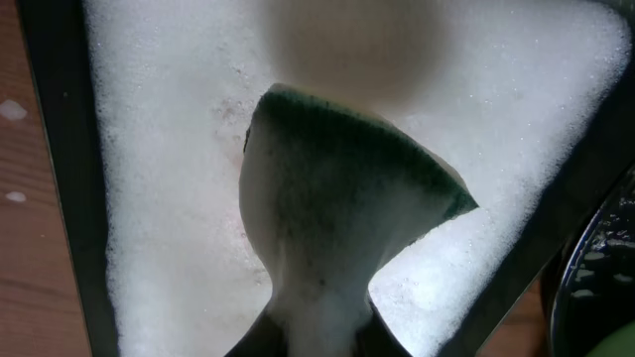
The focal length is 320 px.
> What's the additional depth of point (529, 314) compared with point (131, 138)? Give it in centimeters.
Something like 7.3cm.
> What's nearer the camera in this picture, point (419, 288) or point (209, 37)?
Point (209, 37) is nearer.
> What's the range from the camera to point (112, 17)? Give it in centimeters.
It's roughly 10.6cm from the lens.
> Guess how far point (6, 109) is from the lens. Give it in centimeters.
It's roughly 14.6cm from the lens.
> How far from point (209, 37) is point (529, 314)? Give it in centimeters.
Roughly 23.5cm in a straight line.
> Find the distance between point (36, 112) and the camera. Give it in centimeters.
It's 14.7cm away.
> How much distance lies between point (419, 288) and point (36, 112), point to point? Give it in centimeters.
19.9cm
